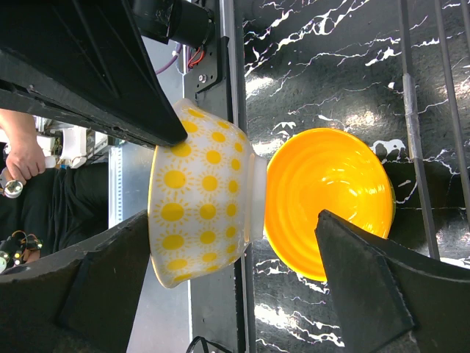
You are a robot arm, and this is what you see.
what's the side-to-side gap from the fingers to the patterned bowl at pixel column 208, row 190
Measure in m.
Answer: 0.013 m left.
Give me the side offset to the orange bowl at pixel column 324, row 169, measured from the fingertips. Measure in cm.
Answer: 8.5 cm right.
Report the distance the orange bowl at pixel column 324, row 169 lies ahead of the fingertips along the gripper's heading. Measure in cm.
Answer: Around 10.4 cm.
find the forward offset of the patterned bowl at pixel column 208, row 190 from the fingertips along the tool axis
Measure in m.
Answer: Around 0.006 m.
